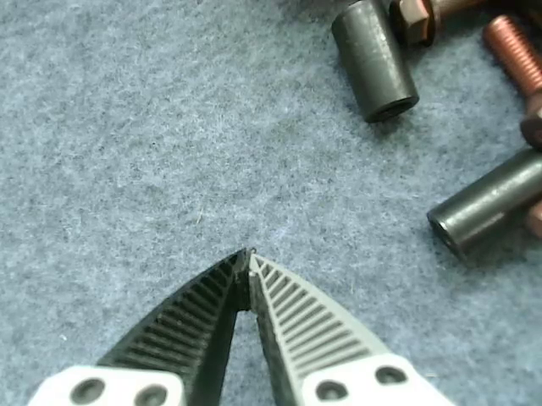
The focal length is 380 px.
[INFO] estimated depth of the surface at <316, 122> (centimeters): 13.5
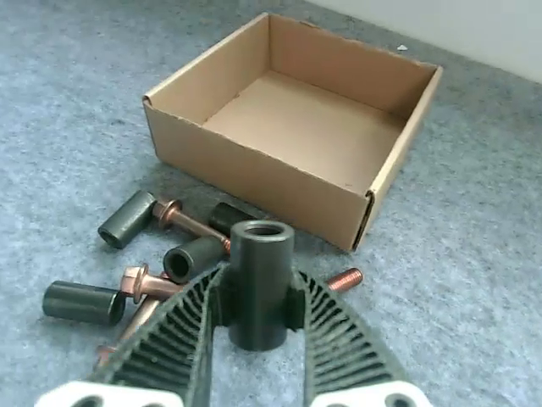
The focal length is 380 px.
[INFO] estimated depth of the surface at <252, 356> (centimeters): 19.0
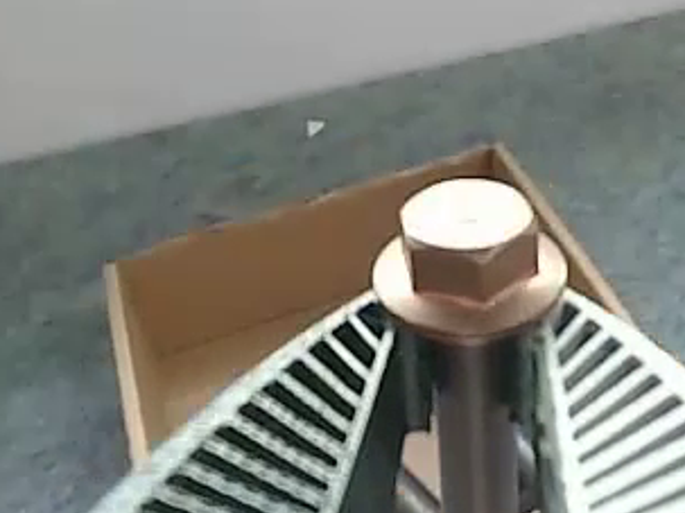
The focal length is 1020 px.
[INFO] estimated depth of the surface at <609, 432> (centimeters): 9.8
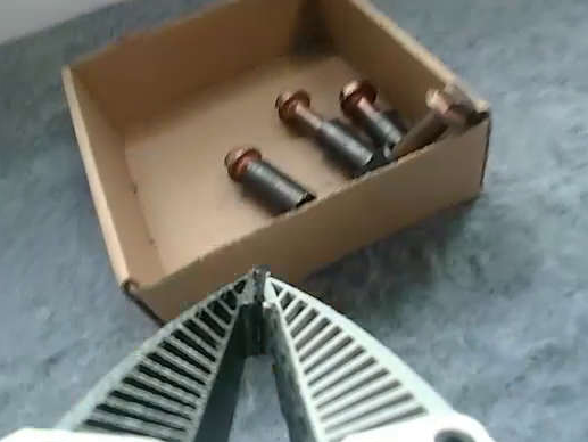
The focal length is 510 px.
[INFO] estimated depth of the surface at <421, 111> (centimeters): 23.8
